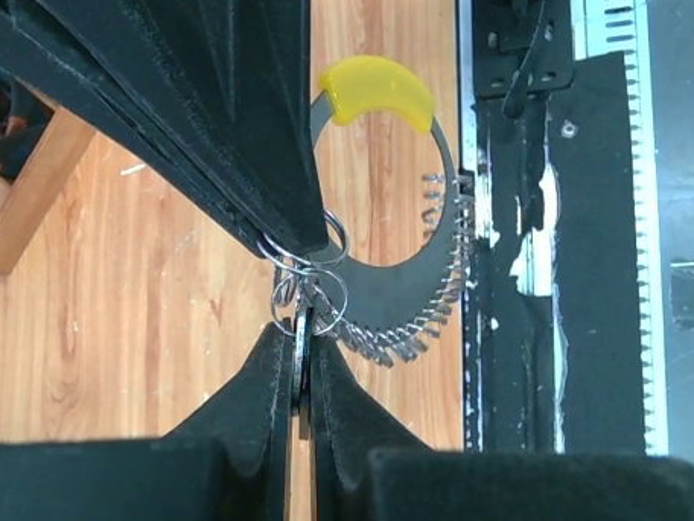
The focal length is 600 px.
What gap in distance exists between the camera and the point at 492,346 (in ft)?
1.449

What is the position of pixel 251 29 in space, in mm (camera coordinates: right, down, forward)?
(-21, -51, 131)

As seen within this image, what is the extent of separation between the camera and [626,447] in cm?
40.9

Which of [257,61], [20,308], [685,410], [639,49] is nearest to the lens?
[257,61]

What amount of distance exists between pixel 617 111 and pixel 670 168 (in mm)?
53

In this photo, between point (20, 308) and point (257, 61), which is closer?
point (257, 61)

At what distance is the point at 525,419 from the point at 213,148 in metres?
0.372

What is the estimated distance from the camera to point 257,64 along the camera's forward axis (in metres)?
0.131

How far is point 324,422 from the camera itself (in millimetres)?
86

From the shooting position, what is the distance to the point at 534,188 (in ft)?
1.459

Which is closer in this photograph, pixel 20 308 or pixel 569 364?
pixel 569 364

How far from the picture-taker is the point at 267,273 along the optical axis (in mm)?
494

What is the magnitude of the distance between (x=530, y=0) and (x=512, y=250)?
7.27 inches

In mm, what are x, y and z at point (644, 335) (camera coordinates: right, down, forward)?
(200, 51, 413)

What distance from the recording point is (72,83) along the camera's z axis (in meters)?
0.112

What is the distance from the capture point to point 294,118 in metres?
0.138

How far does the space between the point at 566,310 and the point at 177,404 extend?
1.061 feet

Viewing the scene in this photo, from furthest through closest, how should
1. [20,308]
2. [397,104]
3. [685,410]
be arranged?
[20,308] > [685,410] > [397,104]

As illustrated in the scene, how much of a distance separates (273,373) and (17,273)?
55.7 cm

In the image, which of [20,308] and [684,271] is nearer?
[684,271]

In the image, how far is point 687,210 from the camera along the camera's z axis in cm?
41.5

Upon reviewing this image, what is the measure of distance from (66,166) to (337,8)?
291 mm

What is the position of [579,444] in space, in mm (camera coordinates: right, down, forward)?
(158, 126, 416)
